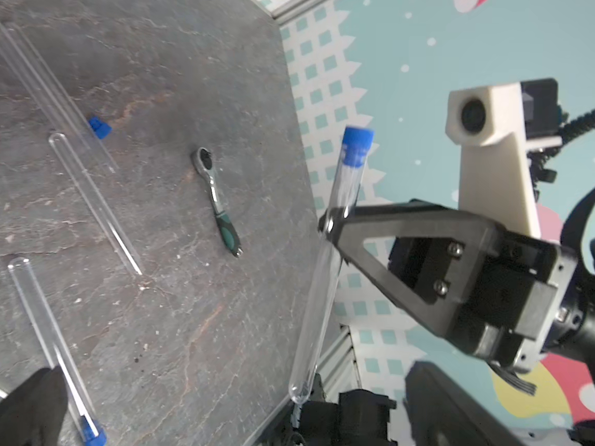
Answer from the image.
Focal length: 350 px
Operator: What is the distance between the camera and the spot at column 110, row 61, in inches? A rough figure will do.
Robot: Around 14 inches.
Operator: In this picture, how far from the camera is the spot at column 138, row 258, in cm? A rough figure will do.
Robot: About 35 centimeters.
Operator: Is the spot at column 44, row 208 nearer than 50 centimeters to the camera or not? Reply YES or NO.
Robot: YES
